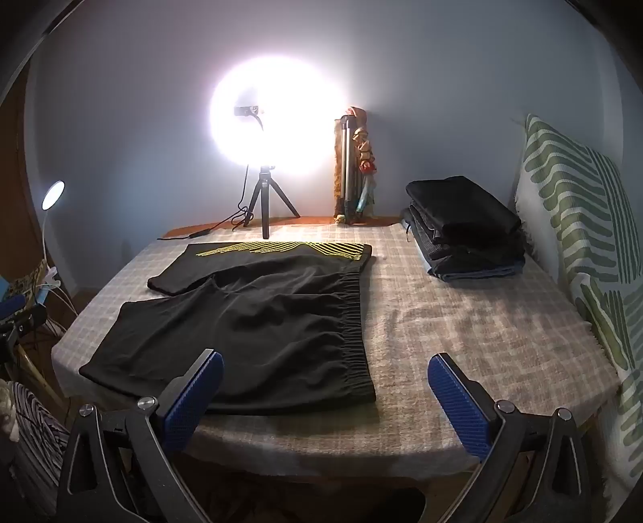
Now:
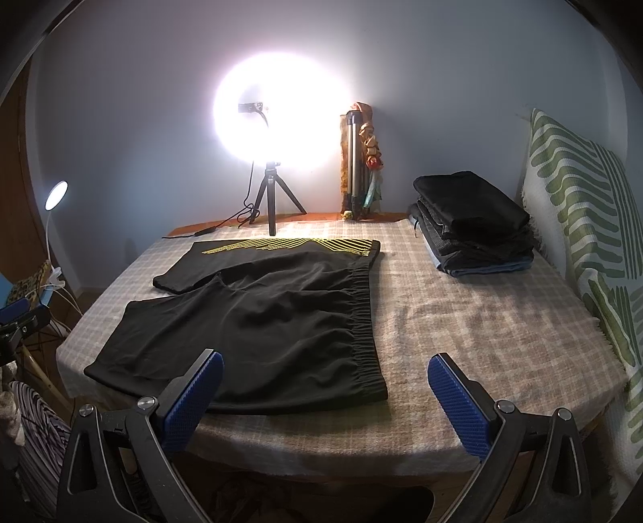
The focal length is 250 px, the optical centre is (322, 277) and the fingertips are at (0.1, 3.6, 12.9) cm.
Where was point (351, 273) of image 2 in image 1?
[342, 277]
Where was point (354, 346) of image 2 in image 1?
[344, 350]
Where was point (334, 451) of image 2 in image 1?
[323, 451]
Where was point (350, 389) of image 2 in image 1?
[339, 391]
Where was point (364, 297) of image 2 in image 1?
[355, 300]
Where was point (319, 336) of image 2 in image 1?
[310, 339]
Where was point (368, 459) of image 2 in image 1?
[357, 459]
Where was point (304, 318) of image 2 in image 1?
[295, 321]
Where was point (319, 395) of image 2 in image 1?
[309, 396]
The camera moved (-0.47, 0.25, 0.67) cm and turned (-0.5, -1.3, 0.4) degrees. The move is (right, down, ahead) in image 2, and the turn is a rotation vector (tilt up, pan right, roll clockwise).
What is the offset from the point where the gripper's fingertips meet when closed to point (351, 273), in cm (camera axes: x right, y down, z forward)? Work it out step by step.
Same point in image 1: (342, 277)
Lens distortion: small
With the camera's turn undone = (342, 277) rotated by (0.5, 1.3, -0.4) degrees = (348, 275)
Disparity in x = 348 - 351 = -3 px, too small to triangulate
Depth ~ 39.0 cm
Right of the camera = (x - centre x) * depth / focal length = (351 - 322) * 39.0 / 250 = 4.5 cm
Down from the camera = (y - centre y) * depth / focal length = (273 - 277) * 39.0 / 250 = -0.6 cm
From the fingertips = (right, down, depth) - fingertips = (4.5, -0.6, 39.0) - (0.1, 3.6, 12.9) = (4.4, -4.2, 26.1) cm
Between the fingers? no
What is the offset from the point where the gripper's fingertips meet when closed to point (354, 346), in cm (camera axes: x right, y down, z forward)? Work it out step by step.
Same point in image 1: (344, 350)
Lens distortion: small
With the camera's turn undone = (344, 350) rotated by (0.5, 1.3, -0.4) degrees = (350, 348)
Disparity in x = 350 - 354 = -4 px, too small to triangulate
Depth ~ 30.2 cm
Right of the camera ~ 4.1 cm
Down from the camera ~ 8.6 cm
From the fingertips = (right, down, depth) - fingertips = (4.1, 8.6, 30.2) - (0.1, 3.6, 12.9) = (4.0, 5.0, 17.3) cm
Between the fingers? no
